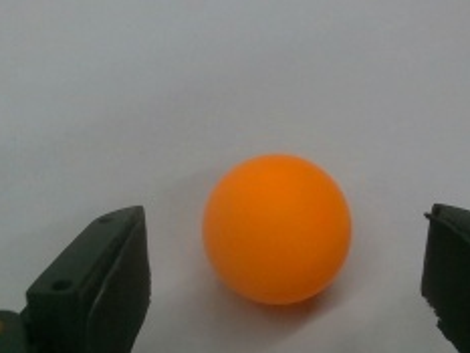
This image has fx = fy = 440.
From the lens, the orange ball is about 105 mm away.
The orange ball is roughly 38 mm across.
